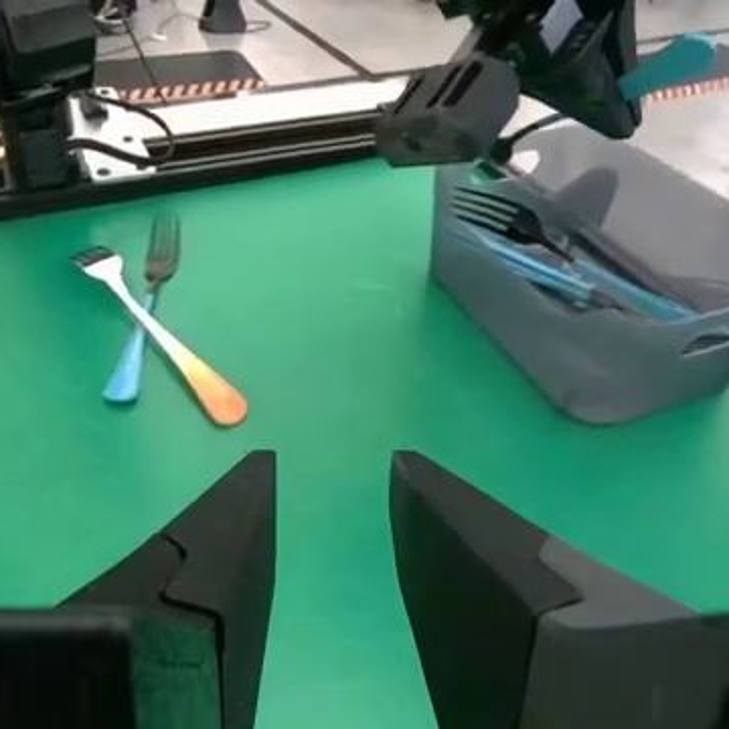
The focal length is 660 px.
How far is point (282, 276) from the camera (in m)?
0.47
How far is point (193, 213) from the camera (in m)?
0.53
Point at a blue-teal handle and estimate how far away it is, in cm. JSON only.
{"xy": [126, 381], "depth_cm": 38.1}
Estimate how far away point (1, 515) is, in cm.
31.6
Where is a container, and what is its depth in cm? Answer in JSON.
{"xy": [616, 363], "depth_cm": 34.0}
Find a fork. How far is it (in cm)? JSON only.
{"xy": [219, 397], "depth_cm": 37.3}
